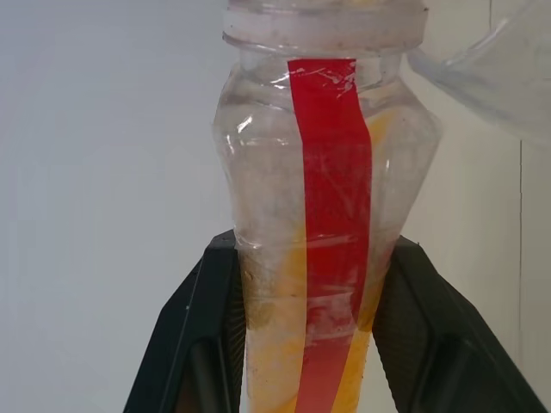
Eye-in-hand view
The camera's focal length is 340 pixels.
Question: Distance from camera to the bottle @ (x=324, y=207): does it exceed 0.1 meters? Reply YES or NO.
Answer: NO

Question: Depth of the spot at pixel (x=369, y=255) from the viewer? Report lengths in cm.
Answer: Around 6.8 centimeters.

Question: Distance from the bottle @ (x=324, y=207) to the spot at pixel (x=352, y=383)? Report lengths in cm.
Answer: approx 5.3 centimeters

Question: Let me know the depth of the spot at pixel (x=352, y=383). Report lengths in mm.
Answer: 87 millimeters or so.

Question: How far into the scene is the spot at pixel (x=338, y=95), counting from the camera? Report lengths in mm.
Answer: 61 millimeters, roughly.

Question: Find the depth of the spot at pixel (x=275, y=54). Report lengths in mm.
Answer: 68 millimeters.

